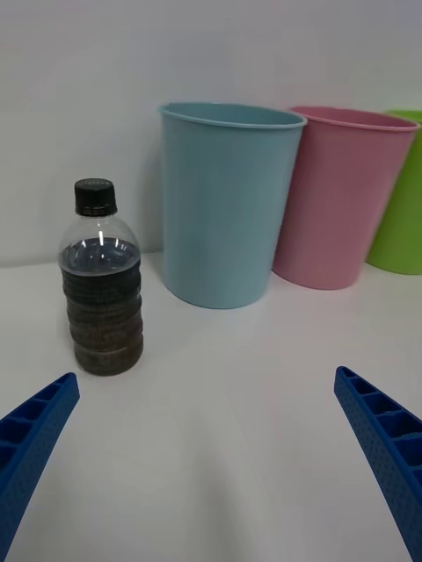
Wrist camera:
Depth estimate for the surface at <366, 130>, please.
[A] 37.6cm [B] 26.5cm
A
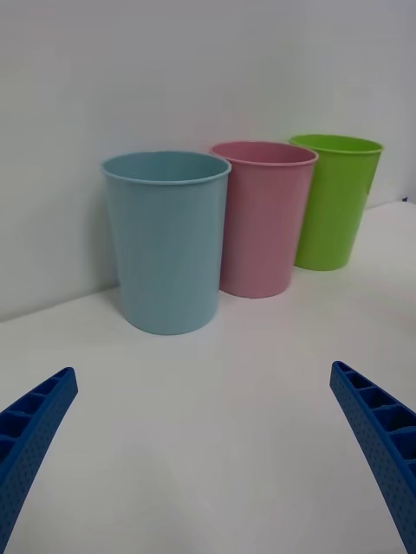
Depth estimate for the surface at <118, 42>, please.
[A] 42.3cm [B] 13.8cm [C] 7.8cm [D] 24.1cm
A
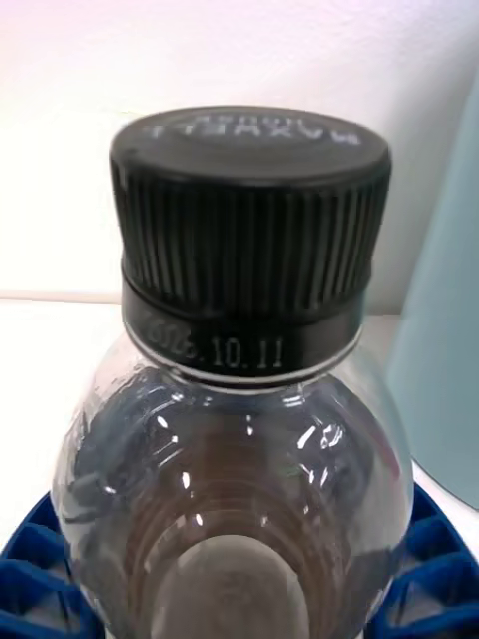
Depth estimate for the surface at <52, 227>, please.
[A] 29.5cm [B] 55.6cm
A
